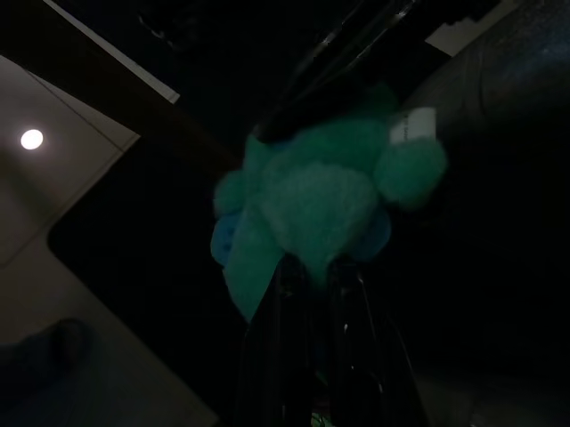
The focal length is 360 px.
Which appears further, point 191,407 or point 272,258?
point 191,407

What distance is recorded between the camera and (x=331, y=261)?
9.3cm

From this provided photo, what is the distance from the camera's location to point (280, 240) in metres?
0.10

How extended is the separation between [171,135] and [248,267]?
354mm

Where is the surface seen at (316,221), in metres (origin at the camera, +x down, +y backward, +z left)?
(0.002, -0.102, -0.008)

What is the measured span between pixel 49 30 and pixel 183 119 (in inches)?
7.03

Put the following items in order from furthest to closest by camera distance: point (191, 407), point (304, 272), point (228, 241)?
1. point (191, 407)
2. point (228, 241)
3. point (304, 272)

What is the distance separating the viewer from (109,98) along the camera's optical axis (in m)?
0.34

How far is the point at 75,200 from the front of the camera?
871 mm

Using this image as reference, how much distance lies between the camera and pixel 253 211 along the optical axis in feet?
0.37

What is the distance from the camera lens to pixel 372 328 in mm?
74

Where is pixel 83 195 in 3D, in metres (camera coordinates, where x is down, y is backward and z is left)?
(-0.044, -0.873, 0.500)

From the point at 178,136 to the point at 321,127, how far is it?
1.124 feet

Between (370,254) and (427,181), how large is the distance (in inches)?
1.29

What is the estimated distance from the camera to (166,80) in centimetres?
96.2

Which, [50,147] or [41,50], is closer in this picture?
[41,50]

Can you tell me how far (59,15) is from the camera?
0.26 meters

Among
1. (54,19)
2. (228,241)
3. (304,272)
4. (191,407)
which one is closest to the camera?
(304,272)

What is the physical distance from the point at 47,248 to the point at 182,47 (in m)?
0.61

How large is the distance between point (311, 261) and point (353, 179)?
1.19 inches

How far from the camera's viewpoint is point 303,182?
0.364ft

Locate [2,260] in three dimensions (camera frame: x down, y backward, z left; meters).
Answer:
(0.113, -0.845, 0.680)

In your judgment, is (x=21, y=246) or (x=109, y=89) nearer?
(x=109, y=89)
